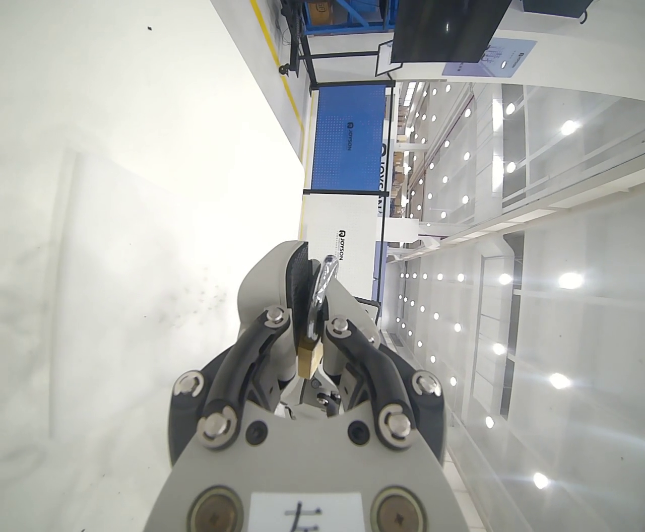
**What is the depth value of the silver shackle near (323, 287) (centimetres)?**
Approx. 11.5 centimetres.

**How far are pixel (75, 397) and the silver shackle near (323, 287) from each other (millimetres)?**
Approx. 202 millimetres.

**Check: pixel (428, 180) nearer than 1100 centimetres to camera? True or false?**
True.

